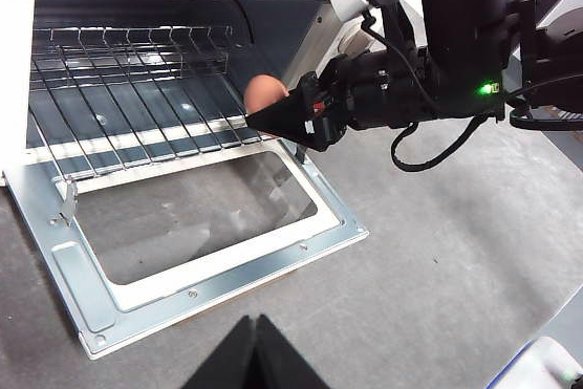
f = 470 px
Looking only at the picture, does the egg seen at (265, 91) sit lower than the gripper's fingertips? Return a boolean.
False.
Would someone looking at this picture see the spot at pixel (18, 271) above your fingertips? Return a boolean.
True.
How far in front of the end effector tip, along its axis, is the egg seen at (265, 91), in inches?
14.1 in or so.
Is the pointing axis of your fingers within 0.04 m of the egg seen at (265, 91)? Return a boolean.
True
